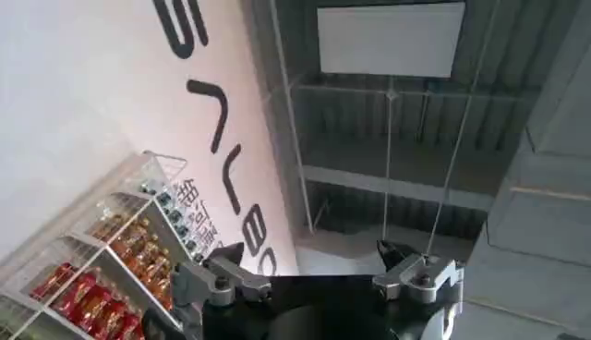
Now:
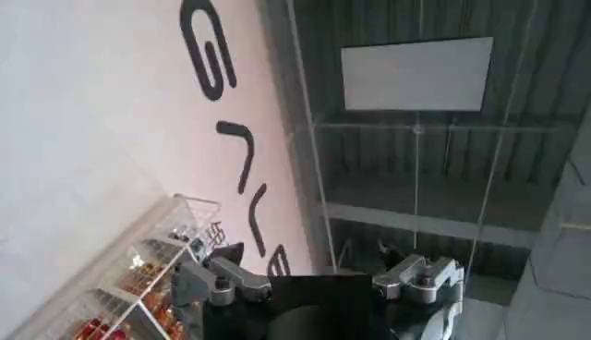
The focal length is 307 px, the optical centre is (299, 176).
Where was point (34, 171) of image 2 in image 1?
out of view
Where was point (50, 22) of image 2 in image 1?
out of view
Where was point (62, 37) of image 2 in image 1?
out of view
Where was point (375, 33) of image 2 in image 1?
out of view
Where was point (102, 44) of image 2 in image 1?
out of view
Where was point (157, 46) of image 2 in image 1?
out of view
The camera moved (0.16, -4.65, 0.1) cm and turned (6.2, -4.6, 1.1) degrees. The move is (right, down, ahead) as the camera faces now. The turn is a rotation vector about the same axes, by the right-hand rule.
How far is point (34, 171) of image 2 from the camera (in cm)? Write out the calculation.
Same point in image 1: out of view, so can't triangulate
Estimated depth: about 103.7 cm
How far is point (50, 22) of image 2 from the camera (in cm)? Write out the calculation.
Same point in image 1: out of view, so can't triangulate
Estimated depth: about 104.7 cm
